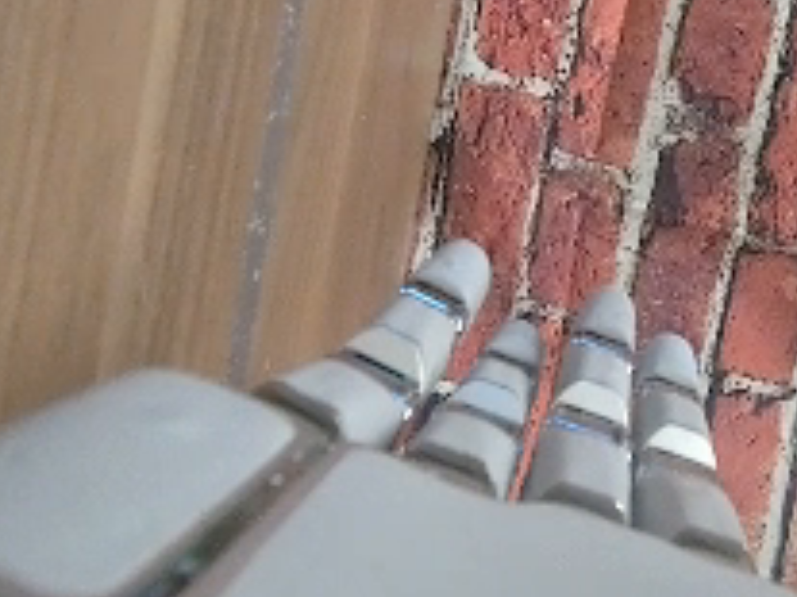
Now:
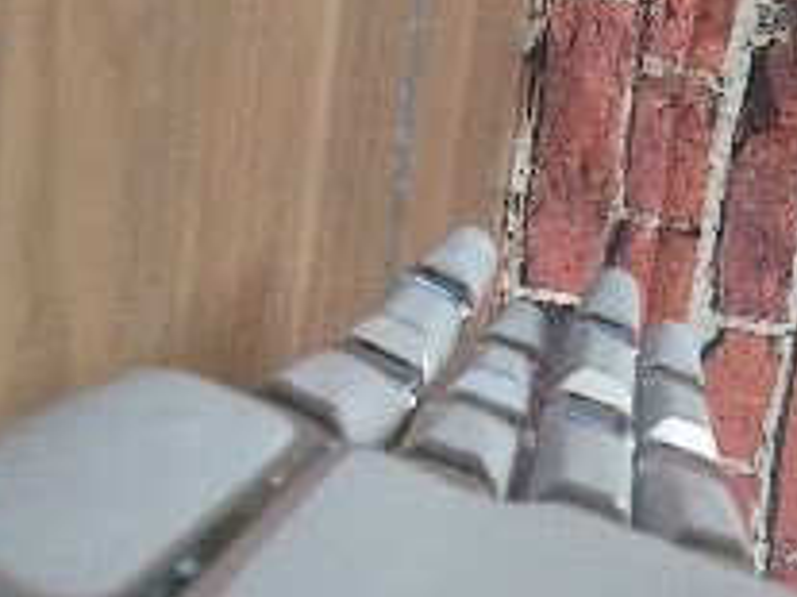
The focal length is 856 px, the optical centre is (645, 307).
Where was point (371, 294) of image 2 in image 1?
hidden
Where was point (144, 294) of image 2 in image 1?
out of view
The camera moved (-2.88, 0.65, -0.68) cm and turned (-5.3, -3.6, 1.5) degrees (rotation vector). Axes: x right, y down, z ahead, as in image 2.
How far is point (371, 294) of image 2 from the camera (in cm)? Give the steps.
Same point in image 1: hidden, so can't triangulate
Estimated depth ≈ 29.3 cm
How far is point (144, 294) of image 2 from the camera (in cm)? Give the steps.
Same point in image 1: out of view, so can't triangulate
Estimated depth ≈ 15.4 cm
